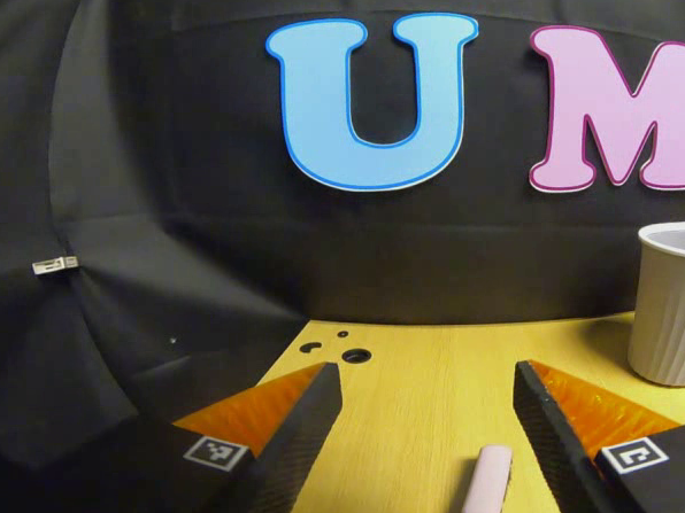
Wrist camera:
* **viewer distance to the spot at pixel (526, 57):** 40.0 centimetres
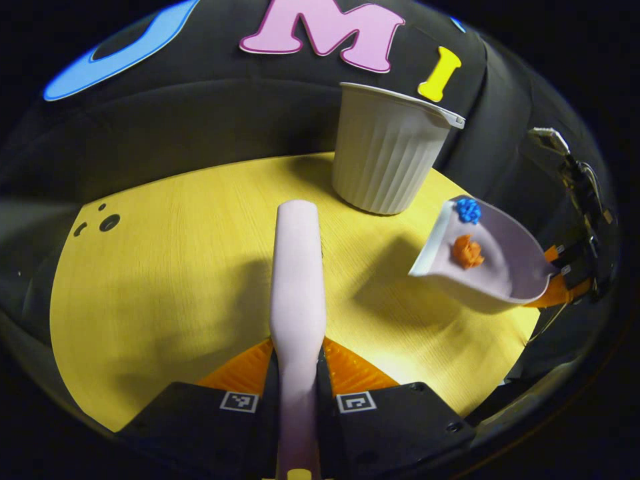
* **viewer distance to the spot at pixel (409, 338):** 20.1 centimetres
